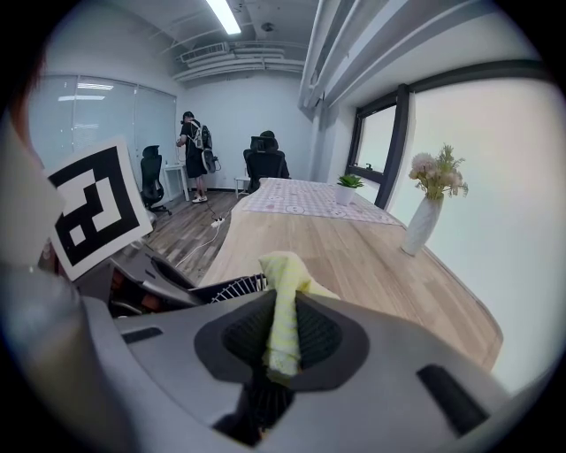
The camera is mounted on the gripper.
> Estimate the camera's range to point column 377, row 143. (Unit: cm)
I'd estimate 123.0 cm.
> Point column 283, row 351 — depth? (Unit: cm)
I'd say 8.5 cm.
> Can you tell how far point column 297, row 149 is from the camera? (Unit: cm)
Its depth is about 264.4 cm.
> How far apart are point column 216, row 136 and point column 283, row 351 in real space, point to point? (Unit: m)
I'd say 3.622 m.
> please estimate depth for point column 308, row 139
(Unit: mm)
The depth is 2526 mm.
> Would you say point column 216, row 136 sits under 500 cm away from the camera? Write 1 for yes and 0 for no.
1
